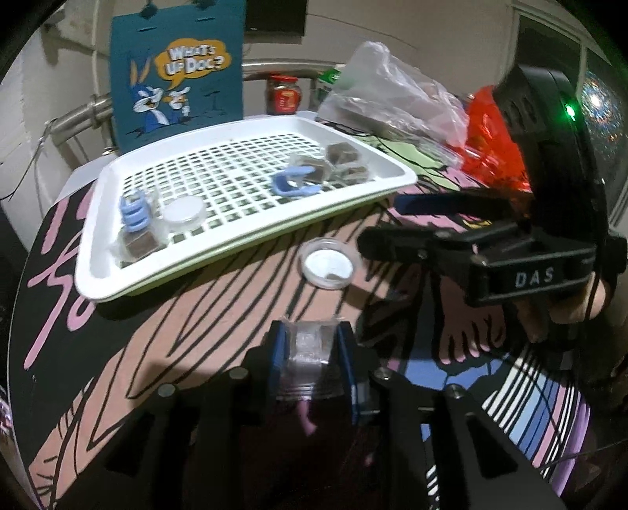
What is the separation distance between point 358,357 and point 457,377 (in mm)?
88

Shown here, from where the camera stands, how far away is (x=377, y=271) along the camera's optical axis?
0.177 meters

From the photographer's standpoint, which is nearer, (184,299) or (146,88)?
(184,299)

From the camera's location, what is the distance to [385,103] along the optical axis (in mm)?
389

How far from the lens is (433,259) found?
9.9 centimetres

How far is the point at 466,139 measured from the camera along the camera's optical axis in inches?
13.27

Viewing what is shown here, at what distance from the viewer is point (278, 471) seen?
3.27 inches

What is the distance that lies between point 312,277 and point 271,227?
4.4 cm

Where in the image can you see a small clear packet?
(310, 349)

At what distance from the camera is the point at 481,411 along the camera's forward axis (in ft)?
0.168

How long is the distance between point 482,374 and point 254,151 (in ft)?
1.098

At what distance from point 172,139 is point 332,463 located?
14.89 inches

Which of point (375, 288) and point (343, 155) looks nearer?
point (375, 288)

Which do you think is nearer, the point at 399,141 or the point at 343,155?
the point at 343,155

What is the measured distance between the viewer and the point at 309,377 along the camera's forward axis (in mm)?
109

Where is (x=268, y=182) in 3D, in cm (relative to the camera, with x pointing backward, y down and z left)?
(-22.9, -8.3, 4.3)

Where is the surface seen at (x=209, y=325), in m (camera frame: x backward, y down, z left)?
(-0.135, 0.037, 0.062)

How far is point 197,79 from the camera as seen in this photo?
1.016ft
